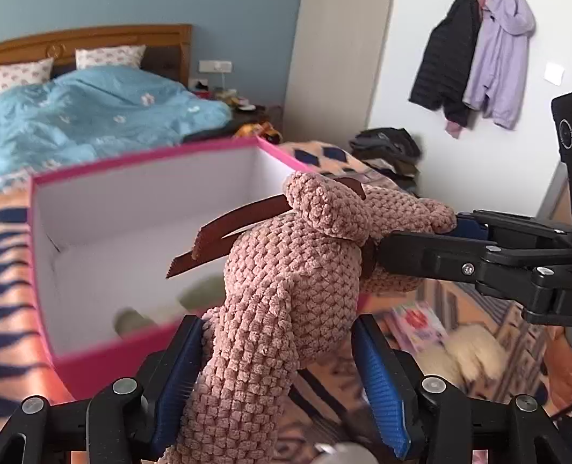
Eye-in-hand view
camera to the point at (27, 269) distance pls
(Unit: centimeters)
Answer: The point at (27, 269) sits about 29.1 cm away.
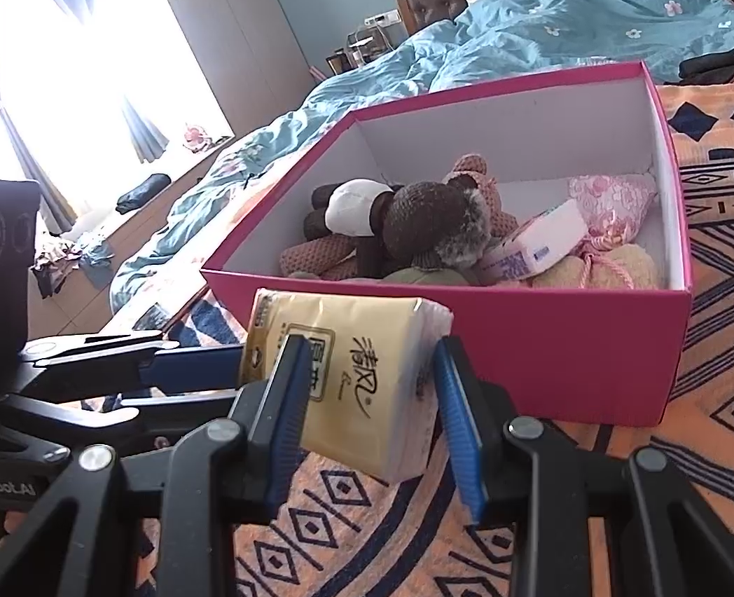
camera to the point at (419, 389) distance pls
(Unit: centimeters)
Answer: The point at (419, 389) sits about 12.0 cm away.
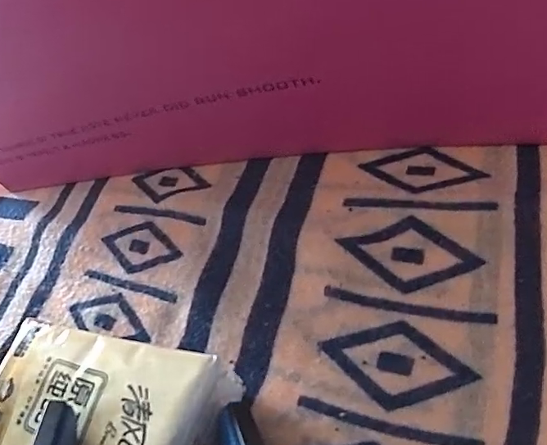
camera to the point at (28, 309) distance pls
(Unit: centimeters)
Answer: The point at (28, 309) sits about 18.6 cm away.
